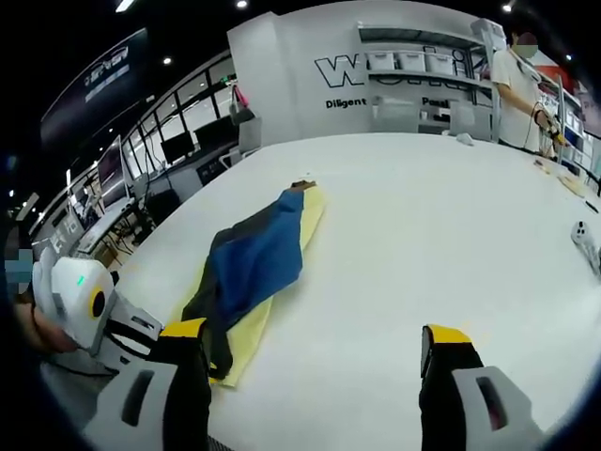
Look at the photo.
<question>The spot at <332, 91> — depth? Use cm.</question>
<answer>Approx. 210.7 centimeters.</answer>
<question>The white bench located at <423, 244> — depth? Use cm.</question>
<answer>Approx. 25.6 centimeters.</answer>
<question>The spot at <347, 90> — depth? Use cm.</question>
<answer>Approx. 205.7 centimeters.</answer>
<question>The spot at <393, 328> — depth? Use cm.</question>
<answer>Approx. 17.5 centimeters.</answer>
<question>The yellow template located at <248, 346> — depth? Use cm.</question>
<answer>Approx. 18.3 centimeters.</answer>
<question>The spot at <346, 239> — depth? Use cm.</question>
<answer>Approx. 30.0 centimeters.</answer>
